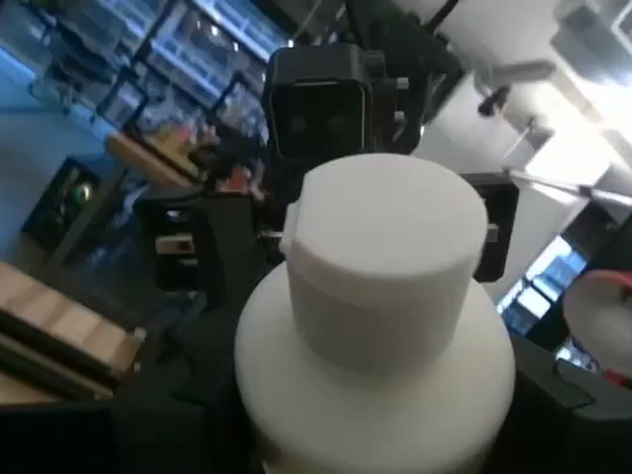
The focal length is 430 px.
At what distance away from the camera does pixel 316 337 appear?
0.225 ft

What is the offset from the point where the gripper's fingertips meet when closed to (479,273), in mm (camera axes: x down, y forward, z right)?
(-1, 111, 73)

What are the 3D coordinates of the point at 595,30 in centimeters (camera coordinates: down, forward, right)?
(-113.9, 230.6, 154.9)

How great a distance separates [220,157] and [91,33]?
8.674 ft

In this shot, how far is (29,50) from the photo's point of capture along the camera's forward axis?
3566 millimetres

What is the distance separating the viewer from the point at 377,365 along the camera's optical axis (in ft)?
0.222

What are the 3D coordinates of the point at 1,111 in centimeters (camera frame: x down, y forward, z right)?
(-91.2, 313.3, -227.8)

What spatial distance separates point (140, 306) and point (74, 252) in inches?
14.89

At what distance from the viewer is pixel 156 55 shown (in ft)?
11.818

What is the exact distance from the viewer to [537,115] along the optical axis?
4.081 metres

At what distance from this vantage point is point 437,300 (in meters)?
0.060

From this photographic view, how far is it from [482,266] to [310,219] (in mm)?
177

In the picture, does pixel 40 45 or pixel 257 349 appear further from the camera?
pixel 40 45

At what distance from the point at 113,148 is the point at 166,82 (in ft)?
7.413

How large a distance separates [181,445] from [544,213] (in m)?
4.822

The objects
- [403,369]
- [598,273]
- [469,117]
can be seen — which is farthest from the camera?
[469,117]

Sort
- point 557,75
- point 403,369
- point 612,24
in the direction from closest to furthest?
point 403,369 < point 612,24 < point 557,75

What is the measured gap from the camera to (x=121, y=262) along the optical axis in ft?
7.281

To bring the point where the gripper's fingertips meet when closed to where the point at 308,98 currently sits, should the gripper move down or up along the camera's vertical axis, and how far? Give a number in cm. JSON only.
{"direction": "up", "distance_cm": 8.1}

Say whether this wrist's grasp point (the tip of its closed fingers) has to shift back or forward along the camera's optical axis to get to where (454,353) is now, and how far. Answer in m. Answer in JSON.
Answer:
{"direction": "back", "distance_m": 0.034}

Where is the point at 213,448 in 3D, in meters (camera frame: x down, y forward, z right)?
(0.036, 0.072, -0.017)

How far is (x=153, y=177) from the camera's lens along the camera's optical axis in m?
1.629

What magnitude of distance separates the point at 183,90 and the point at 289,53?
3.730 metres

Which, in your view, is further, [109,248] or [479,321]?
[109,248]

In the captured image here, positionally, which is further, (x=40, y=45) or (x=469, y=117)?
(x=469, y=117)

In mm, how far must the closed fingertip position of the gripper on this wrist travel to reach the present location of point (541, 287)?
5028

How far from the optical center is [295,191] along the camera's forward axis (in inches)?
8.44
